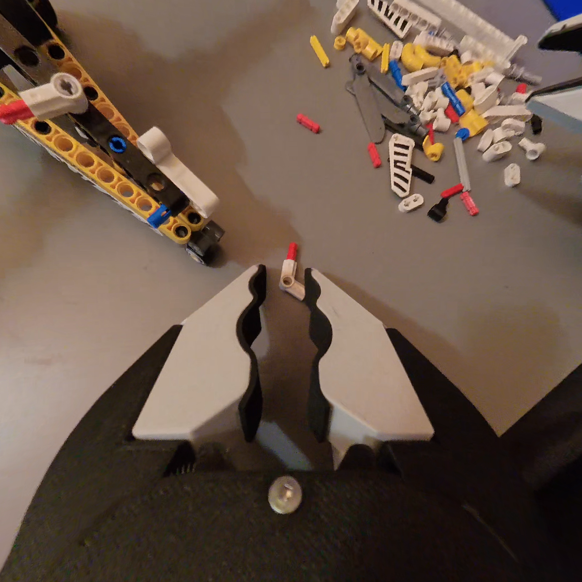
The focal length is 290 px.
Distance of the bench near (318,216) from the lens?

16.9 cm

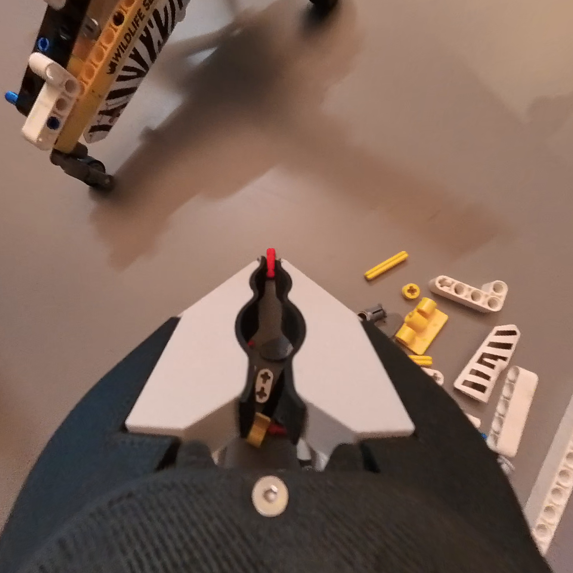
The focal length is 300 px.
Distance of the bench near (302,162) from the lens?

16.7 cm

